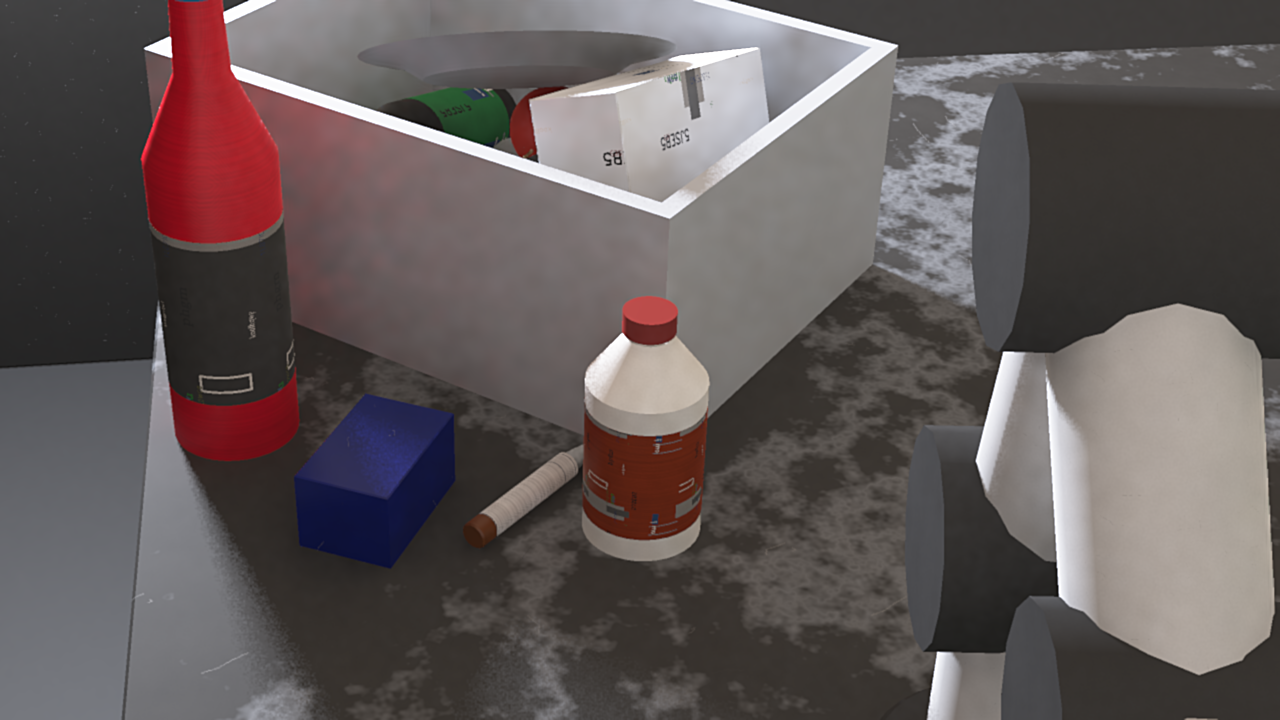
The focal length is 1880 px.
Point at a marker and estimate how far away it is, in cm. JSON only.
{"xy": [523, 498], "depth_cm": 109.0}
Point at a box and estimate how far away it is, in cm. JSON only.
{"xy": [375, 480], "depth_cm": 104.1}
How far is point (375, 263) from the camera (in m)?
1.202
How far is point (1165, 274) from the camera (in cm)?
63.8
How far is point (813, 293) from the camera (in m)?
1.282
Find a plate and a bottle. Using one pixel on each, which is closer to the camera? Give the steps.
Plate: at (517, 57), depth ≈ 119.8 cm
Bottle: at (644, 438), depth ≈ 102.2 cm
Depths: 102.2 < 119.8
Answer: bottle
